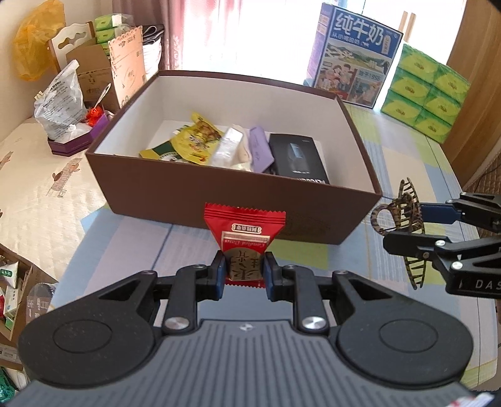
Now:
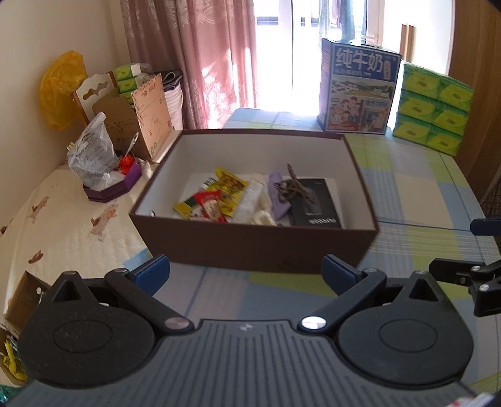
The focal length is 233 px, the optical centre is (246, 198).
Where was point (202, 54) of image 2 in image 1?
[187, 10]
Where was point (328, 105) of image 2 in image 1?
[319, 68]
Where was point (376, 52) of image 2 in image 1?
[377, 25]
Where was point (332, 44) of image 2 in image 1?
[334, 7]
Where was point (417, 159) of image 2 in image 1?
[404, 138]
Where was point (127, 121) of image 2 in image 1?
[100, 71]
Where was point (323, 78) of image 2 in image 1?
[317, 41]
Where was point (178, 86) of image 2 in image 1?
[158, 41]
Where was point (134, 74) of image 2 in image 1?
[114, 24]
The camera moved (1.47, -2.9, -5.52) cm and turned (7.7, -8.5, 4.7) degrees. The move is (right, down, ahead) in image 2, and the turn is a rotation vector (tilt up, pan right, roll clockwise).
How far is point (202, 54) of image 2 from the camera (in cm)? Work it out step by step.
Same point in image 1: (187, 10)
Lens distortion: too large to triangulate
Depth ≈ 137.8 cm
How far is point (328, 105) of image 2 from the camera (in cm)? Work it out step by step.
Same point in image 1: (319, 68)
Lens distortion: too large to triangulate
Depth ≈ 59.2 cm
